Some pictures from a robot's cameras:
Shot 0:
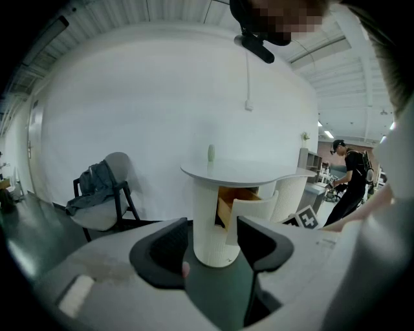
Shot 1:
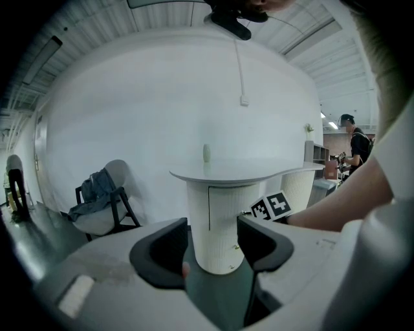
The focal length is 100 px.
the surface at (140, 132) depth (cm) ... 69.9
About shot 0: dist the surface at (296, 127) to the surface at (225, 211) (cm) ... 163.9
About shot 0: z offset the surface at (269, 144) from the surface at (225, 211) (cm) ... 66.5
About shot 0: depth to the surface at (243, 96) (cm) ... 84.5
